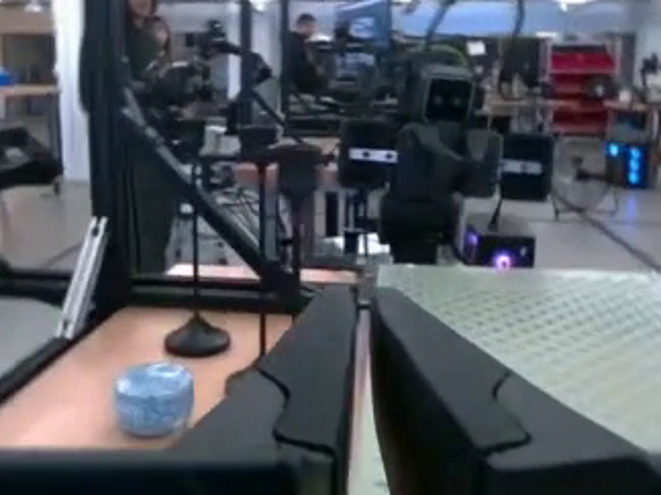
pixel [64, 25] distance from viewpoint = 462.0 centimeters
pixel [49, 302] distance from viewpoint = 80.9 centimeters
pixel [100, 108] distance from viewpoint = 74.1 centimeters
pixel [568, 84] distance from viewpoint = 519.9 centimeters
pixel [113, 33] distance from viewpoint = 72.5 centimeters
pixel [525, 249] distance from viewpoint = 269.1 centimeters
